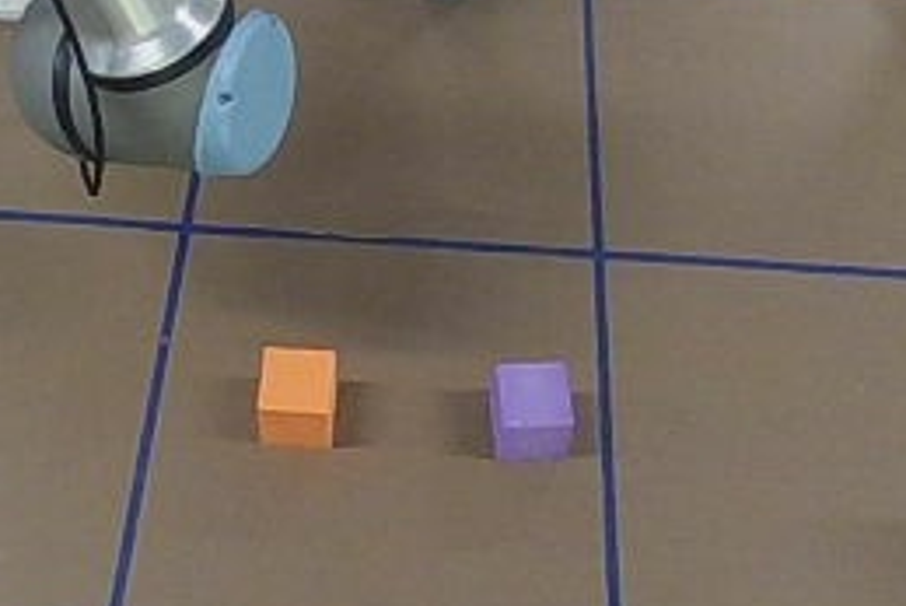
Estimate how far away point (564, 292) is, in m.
1.208
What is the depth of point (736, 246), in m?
1.239
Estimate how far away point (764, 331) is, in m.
1.186
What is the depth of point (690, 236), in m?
1.249
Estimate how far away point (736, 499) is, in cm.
108.7
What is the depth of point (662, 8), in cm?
142.6
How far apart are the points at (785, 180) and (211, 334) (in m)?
0.588
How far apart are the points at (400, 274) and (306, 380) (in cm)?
18.5
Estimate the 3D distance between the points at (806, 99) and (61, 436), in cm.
82.6
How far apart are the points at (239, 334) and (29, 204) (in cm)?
26.0
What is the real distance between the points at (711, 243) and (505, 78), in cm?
28.4
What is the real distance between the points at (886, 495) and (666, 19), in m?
0.579
